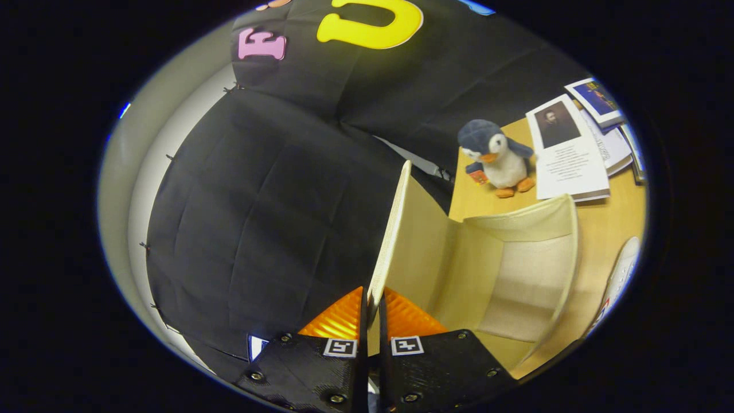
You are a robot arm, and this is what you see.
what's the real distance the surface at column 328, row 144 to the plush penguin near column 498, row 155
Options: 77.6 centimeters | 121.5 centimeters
77.6 centimeters

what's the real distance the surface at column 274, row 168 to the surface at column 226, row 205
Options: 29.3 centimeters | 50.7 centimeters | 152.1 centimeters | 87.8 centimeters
29.3 centimeters

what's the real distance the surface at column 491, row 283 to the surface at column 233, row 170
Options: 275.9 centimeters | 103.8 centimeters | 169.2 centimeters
103.8 centimeters

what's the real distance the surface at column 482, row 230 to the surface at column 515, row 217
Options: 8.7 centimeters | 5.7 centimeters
8.7 centimeters

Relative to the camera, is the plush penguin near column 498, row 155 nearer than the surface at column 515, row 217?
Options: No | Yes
No

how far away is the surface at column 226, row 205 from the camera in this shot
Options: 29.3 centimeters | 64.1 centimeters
64.1 centimeters

